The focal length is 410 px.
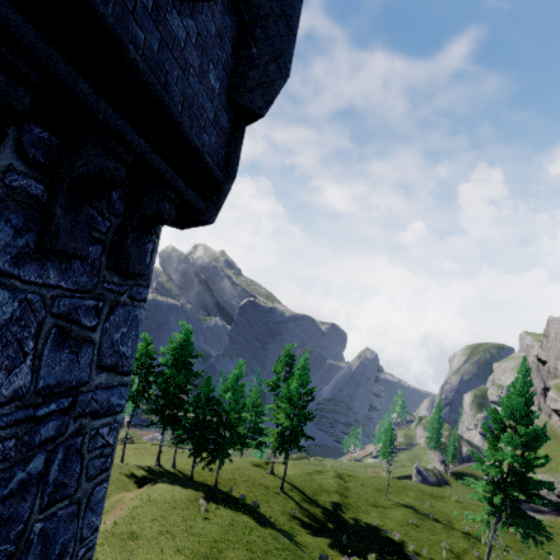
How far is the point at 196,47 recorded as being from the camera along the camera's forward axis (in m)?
3.55

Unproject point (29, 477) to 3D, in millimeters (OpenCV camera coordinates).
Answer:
(-1939, 1528, 2951)

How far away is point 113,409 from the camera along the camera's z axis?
4.09m

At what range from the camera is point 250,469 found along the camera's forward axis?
42884mm

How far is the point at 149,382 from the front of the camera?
127ft

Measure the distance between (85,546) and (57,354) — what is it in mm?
2349

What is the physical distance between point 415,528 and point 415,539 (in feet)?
7.07

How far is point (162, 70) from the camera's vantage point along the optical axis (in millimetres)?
3018

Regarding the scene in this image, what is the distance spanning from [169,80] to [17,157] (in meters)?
1.34

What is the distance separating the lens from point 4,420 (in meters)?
2.60

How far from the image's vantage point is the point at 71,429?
11.2ft

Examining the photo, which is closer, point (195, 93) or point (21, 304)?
point (21, 304)

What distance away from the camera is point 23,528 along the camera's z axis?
117 inches

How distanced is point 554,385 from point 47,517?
297 ft

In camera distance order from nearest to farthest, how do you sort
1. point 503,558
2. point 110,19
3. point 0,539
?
point 110,19 → point 0,539 → point 503,558

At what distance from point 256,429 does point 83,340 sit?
55219mm

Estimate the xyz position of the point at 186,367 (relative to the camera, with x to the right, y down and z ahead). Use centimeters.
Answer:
(-908, 832, 3790)

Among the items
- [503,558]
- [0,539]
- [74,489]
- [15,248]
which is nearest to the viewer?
[15,248]

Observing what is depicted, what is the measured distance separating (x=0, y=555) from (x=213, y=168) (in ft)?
12.4

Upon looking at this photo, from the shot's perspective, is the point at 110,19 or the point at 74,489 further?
the point at 74,489

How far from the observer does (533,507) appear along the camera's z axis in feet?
171

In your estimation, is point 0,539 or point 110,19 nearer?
point 110,19

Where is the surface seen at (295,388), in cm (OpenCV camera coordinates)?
(127, 1020, 3811)
